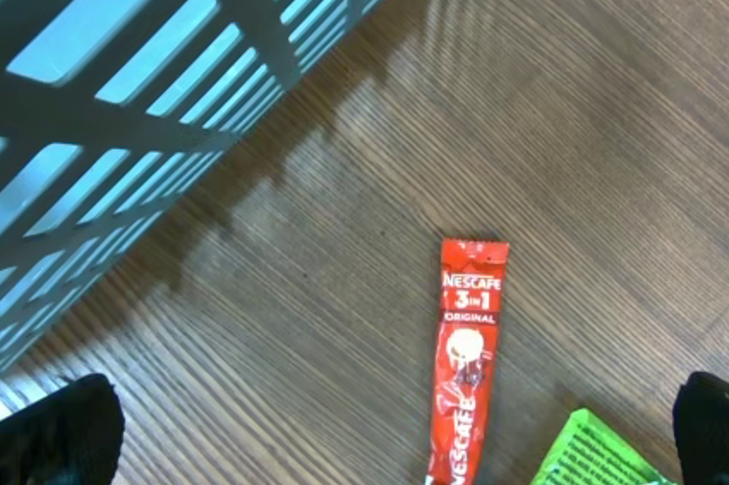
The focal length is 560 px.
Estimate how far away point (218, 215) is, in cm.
28.6
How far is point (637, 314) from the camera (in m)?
0.297
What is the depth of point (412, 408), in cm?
29.2
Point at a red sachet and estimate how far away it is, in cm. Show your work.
Position in the image: (474, 259)
Edge pixels: (435, 376), (491, 382)
Size in pixels = √((491 - 435)² + (382 - 376)²) = 56 px
Real size ≈ 2.9 cm
Depth = focal length · real size / size in pixels = 560 · 2.9 / 56 = 29.0 cm
